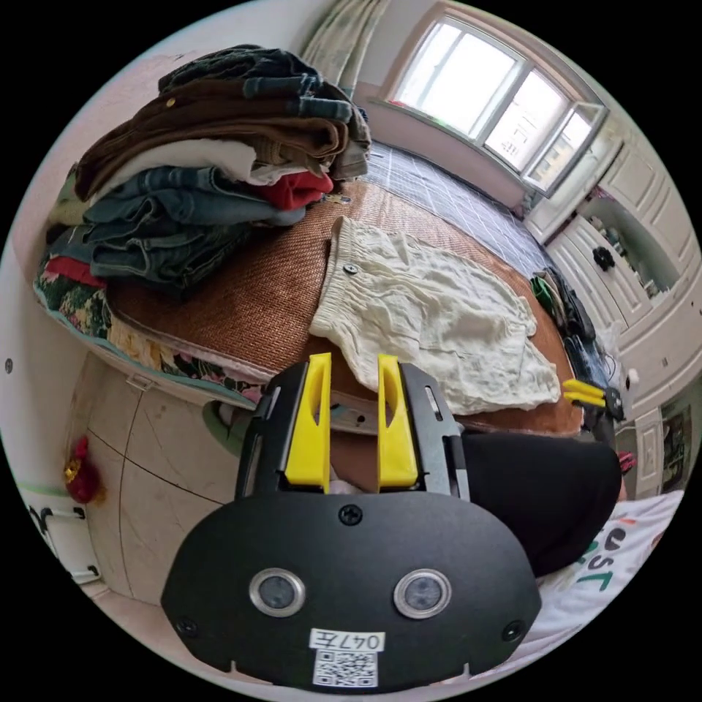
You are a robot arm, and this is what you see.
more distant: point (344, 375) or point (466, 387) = point (466, 387)
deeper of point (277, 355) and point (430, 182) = point (430, 182)
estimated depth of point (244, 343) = 45.2 centimetres
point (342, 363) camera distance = 52.0 centimetres
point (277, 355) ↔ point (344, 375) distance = 16.9 centimetres
